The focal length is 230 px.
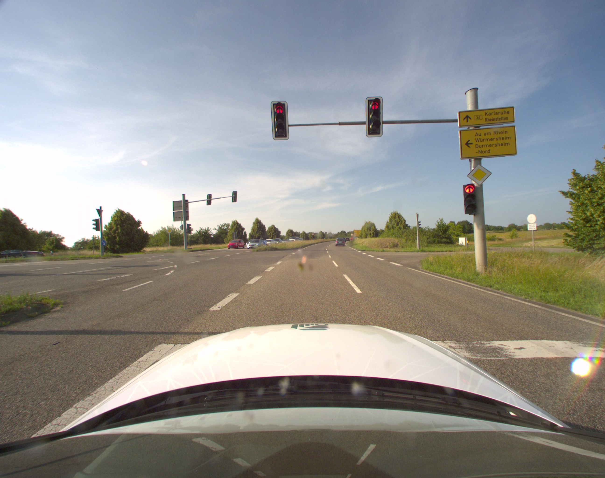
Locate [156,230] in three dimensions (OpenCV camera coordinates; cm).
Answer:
(-4595, -209, 6910)

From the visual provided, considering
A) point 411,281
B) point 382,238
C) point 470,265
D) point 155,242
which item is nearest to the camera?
point 411,281

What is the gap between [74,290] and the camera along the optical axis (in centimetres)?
699

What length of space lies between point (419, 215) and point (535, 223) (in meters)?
9.87

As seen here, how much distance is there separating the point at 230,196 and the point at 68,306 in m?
24.1

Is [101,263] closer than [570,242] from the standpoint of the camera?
No

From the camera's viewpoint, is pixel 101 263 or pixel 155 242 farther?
pixel 155 242

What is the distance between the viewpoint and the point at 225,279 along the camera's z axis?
28.5 ft

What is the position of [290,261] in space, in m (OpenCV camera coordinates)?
(-1.05, 1.58, 14.92)

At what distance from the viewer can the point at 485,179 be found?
8548 mm

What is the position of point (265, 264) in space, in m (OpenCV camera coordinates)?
(-2.44, 1.59, 13.39)

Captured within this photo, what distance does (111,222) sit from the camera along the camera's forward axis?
38.4 m

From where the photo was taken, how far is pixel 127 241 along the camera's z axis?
38048 millimetres

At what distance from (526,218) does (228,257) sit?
2197 centimetres

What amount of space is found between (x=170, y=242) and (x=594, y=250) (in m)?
67.6

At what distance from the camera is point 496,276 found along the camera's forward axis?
294 inches

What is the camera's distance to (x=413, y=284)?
7.41 meters

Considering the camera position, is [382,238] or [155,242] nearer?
[382,238]

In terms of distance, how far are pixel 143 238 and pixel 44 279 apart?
36.7 m

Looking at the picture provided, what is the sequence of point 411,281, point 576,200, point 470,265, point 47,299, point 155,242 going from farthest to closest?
point 155,242
point 576,200
point 470,265
point 411,281
point 47,299

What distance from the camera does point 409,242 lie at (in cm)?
2865

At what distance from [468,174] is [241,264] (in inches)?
469

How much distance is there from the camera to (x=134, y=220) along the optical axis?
132 ft
